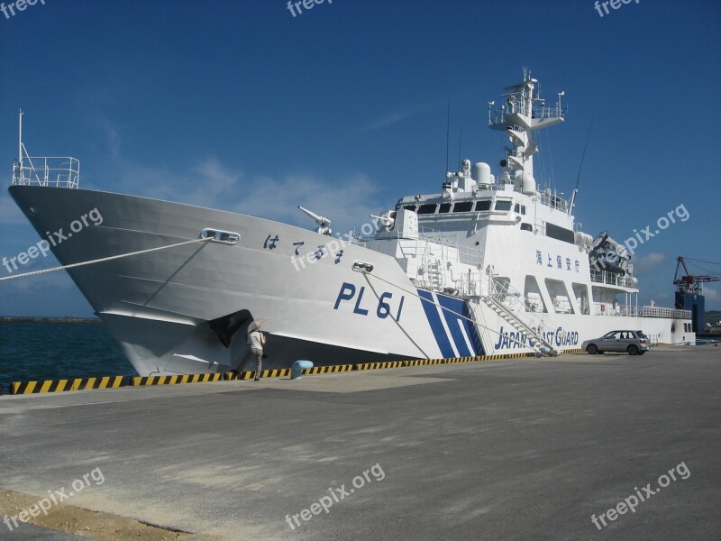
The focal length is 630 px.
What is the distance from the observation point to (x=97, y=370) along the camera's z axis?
77.0 feet

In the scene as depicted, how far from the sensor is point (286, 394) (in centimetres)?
995

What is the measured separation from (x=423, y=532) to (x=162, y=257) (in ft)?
31.5

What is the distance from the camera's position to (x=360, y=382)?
1176 centimetres

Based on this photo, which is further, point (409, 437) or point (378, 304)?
point (378, 304)

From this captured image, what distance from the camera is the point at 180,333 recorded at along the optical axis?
12945 mm

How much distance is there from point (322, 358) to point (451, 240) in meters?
7.25

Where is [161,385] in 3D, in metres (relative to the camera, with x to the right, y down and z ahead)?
(-3.49, 2.02, 11.14)

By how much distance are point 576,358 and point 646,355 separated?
4.61 m

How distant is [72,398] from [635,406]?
7994 mm

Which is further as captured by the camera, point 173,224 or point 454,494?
point 173,224

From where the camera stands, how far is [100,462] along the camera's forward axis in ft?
17.5

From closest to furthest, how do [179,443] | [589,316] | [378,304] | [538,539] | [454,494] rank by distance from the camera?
1. [538,539]
2. [454,494]
3. [179,443]
4. [378,304]
5. [589,316]

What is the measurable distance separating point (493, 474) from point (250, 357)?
9.42m

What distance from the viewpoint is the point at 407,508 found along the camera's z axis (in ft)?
13.3

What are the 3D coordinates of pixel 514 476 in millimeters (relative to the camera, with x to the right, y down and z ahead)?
(1161, 1556, 4789)

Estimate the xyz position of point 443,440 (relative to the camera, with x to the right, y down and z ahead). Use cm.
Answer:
(82, 167, 622)

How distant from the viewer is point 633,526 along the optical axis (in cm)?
368

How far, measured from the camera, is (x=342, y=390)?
10438 mm

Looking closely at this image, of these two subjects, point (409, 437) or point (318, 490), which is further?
point (409, 437)

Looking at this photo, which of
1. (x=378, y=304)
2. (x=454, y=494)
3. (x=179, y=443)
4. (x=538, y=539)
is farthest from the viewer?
(x=378, y=304)

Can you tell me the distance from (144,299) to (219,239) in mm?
2033

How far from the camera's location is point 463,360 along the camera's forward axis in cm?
1802
